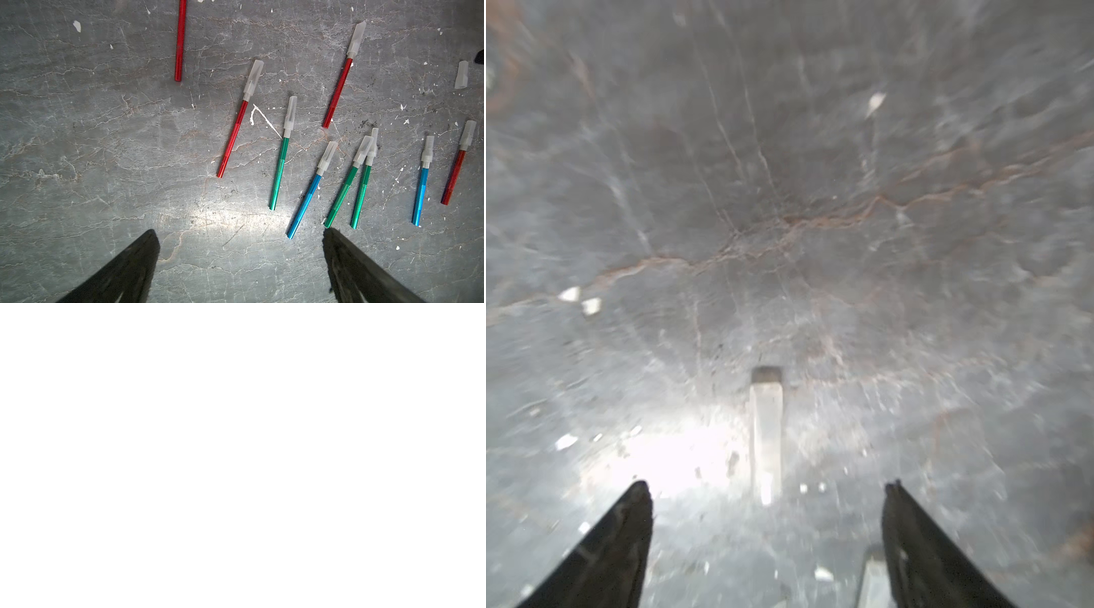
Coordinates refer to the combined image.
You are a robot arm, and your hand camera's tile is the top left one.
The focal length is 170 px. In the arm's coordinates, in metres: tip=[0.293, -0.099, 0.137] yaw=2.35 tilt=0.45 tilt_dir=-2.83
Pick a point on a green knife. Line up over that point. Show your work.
Green knife: pixel (290, 115)
Going straight down, the gripper lands at: (220, 180)
Gap right in the picture ≈ 0.089 m
Gap up in the picture ≈ 0.078 m
Picture right, in the arm's axes = (cos(yaw), sin(yaw)) = (cos(2.35), sin(2.35)) = (-0.703, 0.711)
Picture up, in the arm's axes = (-sin(yaw), cos(yaw)) = (-0.711, -0.703)
Move = gap right × picture right + gap up × picture up = 0.089 × (-0.703, 0.711) + 0.078 × (-0.711, -0.703) = (-0.118, 0.008) m
Goal = tip + move = (0.293, -0.099) + (-0.118, 0.008) = (0.175, -0.091) m
Distance to move = √((-0.118)² + 0.008²) = 0.118 m
Lined up before the move (within 0.02 m)? 0.118 ≥ 0.02, so no
